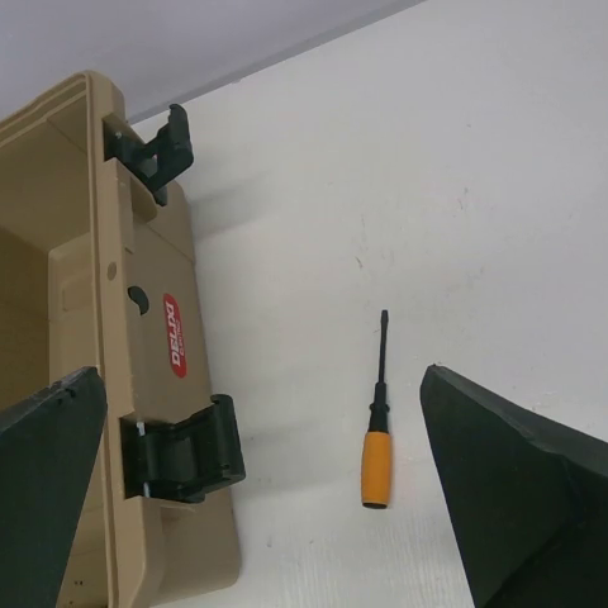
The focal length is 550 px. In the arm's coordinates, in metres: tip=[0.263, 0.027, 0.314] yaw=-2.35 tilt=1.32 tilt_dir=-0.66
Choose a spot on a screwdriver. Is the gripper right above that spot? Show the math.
Screwdriver: at (378, 440)
Spot straight below the gripper: (438, 482)
Error right in the picture ≈ -0.038 m
Error up in the picture ≈ 0.031 m
Picture right, in the arm's axes = (cos(yaw), sin(yaw)) = (cos(-2.35), sin(-2.35)) = (-0.703, -0.711)
Picture up, in the arm's axes = (-sin(yaw), cos(yaw)) = (0.711, -0.703)
Move = error right × picture right + error up × picture up = -0.038 × (-0.703, -0.711) + 0.031 × (0.711, -0.703) = (0.049, 0.005) m
Goal = tip + move = (0.263, 0.027) + (0.049, 0.005) = (0.312, 0.032) m
Distance to move = √(0.049² + 0.005²) = 0.049 m
Lined up (within 0.02 m)? 0.049 ≥ 0.02, so no
